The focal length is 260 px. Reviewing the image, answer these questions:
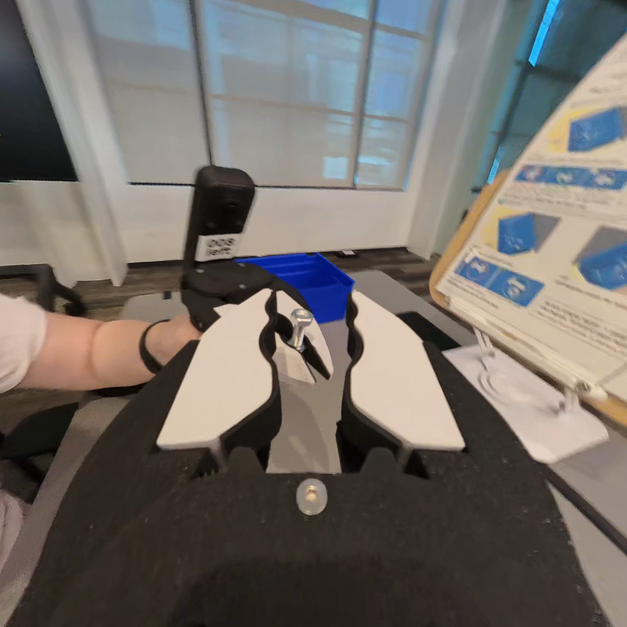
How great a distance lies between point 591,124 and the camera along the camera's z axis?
0.334 m

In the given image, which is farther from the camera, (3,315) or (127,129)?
(127,129)

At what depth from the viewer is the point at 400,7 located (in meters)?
2.398

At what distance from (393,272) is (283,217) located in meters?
1.364

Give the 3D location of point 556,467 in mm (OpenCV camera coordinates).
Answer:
(322, 203, 348)

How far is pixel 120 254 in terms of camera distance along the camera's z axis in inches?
95.61

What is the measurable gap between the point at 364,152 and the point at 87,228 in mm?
2788

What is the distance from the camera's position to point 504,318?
0.369 metres

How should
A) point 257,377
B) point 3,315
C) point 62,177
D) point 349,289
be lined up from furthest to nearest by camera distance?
point 62,177, point 349,289, point 3,315, point 257,377

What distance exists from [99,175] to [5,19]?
1442 mm

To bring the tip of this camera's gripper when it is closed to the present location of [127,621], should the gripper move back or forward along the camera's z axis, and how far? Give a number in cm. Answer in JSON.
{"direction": "back", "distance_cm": 10.7}

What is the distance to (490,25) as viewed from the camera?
7.601ft

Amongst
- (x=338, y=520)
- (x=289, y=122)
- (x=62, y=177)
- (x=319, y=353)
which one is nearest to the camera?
(x=338, y=520)

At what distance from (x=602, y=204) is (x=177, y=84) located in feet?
9.579

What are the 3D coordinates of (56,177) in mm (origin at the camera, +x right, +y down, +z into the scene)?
(-1147, -607, 1177)

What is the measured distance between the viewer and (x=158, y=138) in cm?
226.5

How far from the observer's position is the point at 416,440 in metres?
0.062

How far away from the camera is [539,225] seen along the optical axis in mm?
355

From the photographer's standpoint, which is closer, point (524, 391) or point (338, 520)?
point (338, 520)

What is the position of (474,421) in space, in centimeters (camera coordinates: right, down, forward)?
(4.1, 2.7, 6.7)

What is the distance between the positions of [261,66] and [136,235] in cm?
188.0

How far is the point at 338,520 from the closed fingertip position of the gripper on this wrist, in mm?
108

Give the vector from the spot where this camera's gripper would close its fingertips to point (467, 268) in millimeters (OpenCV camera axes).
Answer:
(252, -64, 287)

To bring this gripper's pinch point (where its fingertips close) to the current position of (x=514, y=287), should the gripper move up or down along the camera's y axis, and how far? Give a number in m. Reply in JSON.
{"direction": "up", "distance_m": 0.027}

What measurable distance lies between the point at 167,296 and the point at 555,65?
5.171 meters

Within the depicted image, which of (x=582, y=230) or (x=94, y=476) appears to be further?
(x=582, y=230)

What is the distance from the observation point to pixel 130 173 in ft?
7.582
